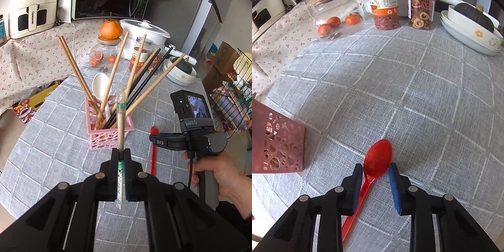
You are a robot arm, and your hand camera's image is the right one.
Q: Do you think the grey checked tablecloth at (433,101) or the point at (443,48) is closer to the camera?
A: grey checked tablecloth at (433,101)
Q: Which one's nearer, the point at (357,123) or the red spoon at (378,158)?
A: red spoon at (378,158)
Q: Report the depth value at the point at (295,184). Report lengths in mm.
A: 129
Q: Now find how far the grey checked tablecloth at (433,101) is from the red spoon at (378,158). Report lengths in mm.
A: 98
